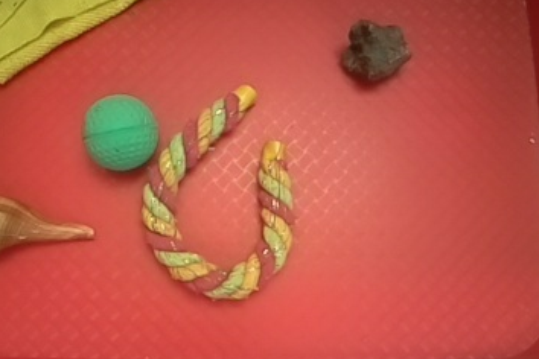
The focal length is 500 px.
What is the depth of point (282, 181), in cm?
26.9
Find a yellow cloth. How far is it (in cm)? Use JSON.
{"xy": [37, 6], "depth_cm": 28.0}
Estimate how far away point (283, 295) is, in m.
0.275
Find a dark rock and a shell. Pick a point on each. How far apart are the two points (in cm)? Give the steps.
Dark rock: pixel (378, 50), depth ≈ 26.4 cm
Shell: pixel (6, 230), depth ≈ 26.0 cm
Difference in the image plane ≈ 21.8 cm
Depth difference = 26.4 - 26.0 = 0.4 cm
Total distance = √(difference in the image plane² + depth difference²) = √(21.8² + 0.4²) = 21.8 cm
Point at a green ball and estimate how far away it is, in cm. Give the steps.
Position in the image: (122, 133)
Opposite edges: (121, 95), (121, 171)
Size in the image = 171 - 95 = 76 px
Actual size ≈ 3.9 cm
Depth = focal length × actual size / size in the image = 500 × 3.9 / 76 = 25.7 cm
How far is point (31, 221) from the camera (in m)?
0.267
